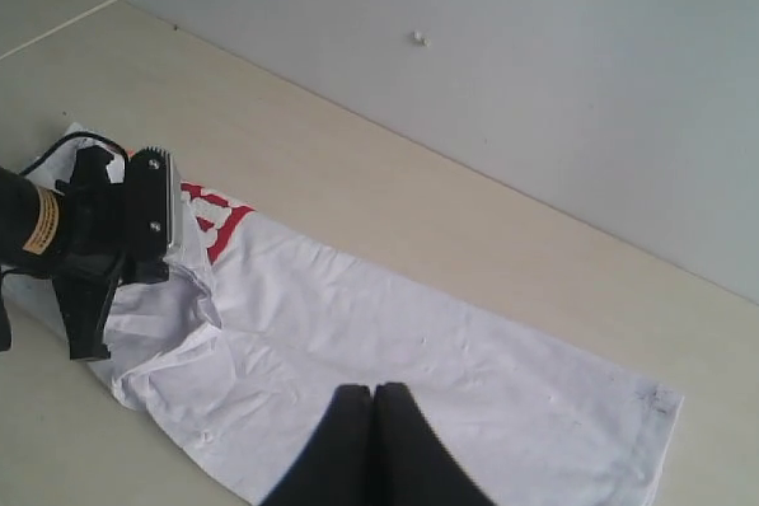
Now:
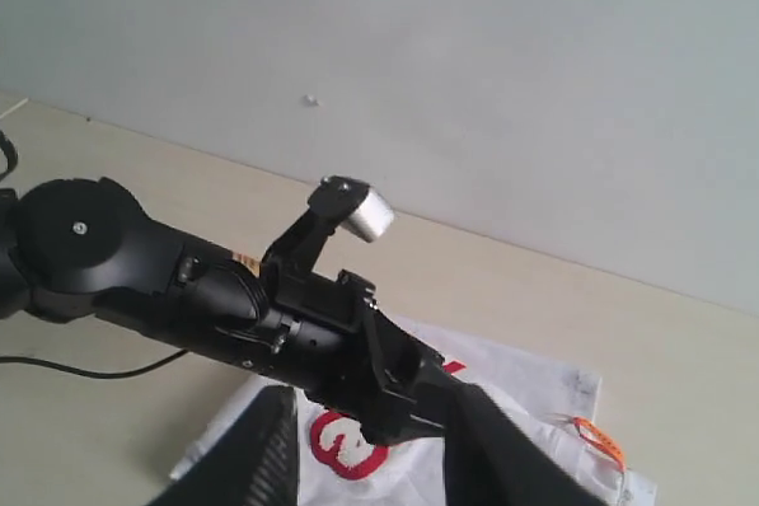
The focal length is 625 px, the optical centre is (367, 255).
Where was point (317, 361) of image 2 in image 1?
moved
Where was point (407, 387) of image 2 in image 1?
moved
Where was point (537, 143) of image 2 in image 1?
[682, 126]
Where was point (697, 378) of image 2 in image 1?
out of view
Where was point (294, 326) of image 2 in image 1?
moved
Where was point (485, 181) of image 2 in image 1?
[604, 162]
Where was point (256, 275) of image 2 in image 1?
moved
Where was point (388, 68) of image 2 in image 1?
[516, 11]
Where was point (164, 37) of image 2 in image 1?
out of view
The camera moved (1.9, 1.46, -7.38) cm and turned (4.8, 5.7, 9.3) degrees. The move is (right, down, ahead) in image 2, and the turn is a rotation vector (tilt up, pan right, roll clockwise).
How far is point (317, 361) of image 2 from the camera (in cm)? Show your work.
In image 1: it moved, so can't triangulate
Estimated depth ≈ 34.7 cm
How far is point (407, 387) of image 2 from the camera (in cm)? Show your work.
In image 1: it moved, so can't triangulate
Estimated depth ≈ 32.4 cm
